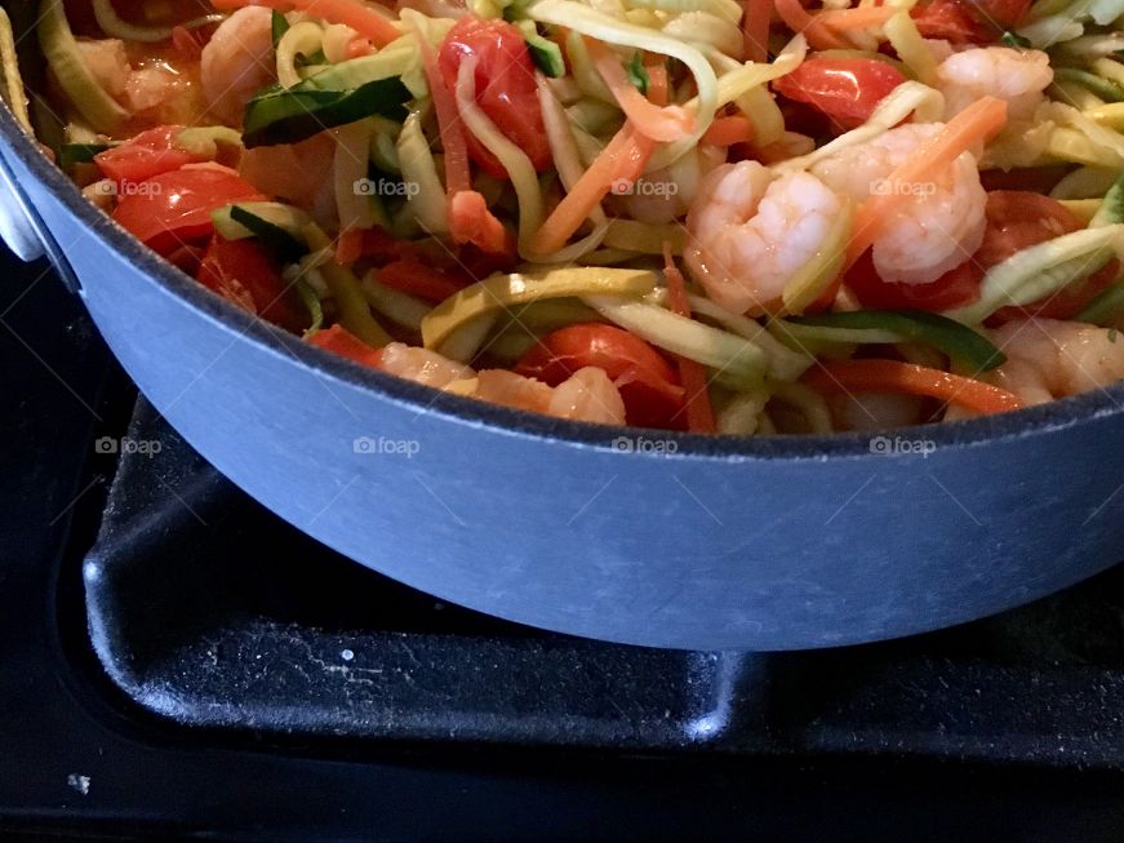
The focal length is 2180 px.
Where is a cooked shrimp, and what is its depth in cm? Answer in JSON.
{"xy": [511, 385], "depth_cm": 42.0}
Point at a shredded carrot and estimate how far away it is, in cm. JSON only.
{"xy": [909, 384], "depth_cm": 44.0}
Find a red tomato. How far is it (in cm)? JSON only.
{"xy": [618, 364], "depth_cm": 43.8}
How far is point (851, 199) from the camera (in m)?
0.447
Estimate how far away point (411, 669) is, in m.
0.444
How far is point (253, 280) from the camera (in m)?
0.448
